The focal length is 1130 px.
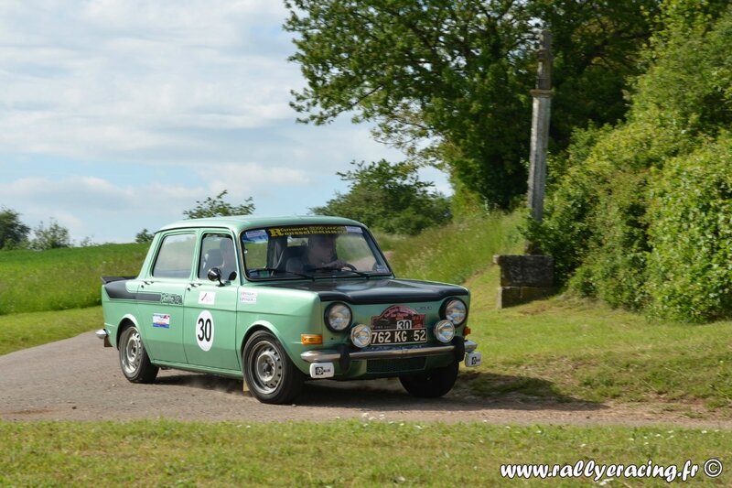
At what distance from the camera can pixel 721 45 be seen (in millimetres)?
25328

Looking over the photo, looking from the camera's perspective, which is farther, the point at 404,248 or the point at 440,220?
the point at 440,220

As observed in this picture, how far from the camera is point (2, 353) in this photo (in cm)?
2095

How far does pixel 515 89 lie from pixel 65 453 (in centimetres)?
2709

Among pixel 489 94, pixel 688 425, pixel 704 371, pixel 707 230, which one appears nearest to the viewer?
pixel 688 425

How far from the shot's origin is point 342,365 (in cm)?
1059

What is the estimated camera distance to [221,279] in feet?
39.3

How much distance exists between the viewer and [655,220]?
18281mm

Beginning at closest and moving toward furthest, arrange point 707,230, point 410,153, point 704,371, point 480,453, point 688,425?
point 480,453
point 688,425
point 704,371
point 707,230
point 410,153

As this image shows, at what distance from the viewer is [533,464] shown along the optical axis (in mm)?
7500

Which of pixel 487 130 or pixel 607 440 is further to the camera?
pixel 487 130

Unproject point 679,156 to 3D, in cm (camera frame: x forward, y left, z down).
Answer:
(2145, -594, -166)

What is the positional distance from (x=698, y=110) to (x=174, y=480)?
19.7 m

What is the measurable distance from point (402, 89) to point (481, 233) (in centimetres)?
914

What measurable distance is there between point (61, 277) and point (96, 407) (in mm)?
27882

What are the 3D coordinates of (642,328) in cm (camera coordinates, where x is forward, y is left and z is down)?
(1664, -407, 124)

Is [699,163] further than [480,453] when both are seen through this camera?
Yes

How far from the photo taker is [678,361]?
484 inches

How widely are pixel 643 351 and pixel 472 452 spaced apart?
5653 mm

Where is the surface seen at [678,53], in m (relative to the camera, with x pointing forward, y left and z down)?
(25.97, -7.16, -4.36)

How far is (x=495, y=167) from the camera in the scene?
3472 cm

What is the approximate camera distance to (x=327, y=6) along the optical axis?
123 feet

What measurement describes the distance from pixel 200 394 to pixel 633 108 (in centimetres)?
1805
